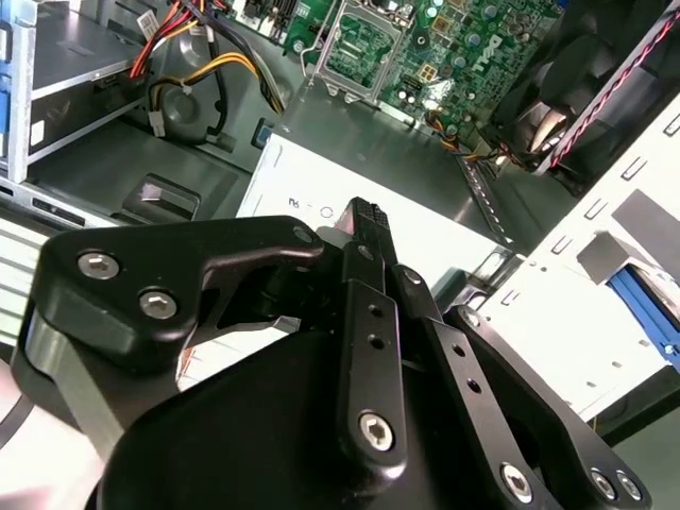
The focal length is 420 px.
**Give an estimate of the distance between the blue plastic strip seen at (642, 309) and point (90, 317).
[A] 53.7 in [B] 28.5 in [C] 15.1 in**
[C] 15.1 in

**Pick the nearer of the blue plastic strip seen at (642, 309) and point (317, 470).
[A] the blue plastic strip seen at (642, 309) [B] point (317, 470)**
[B] point (317, 470)

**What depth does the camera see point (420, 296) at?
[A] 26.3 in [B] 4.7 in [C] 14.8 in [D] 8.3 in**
[B] 4.7 in

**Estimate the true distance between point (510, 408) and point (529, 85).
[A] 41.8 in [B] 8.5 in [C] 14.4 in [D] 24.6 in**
[B] 8.5 in

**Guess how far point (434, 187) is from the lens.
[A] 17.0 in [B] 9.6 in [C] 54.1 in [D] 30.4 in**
[B] 9.6 in

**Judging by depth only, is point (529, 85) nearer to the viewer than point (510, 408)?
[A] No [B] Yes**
[A] No

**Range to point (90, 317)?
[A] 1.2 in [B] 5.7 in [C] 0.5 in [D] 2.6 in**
[D] 2.6 in

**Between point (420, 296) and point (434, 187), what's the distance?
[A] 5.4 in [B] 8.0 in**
[A] 5.4 in

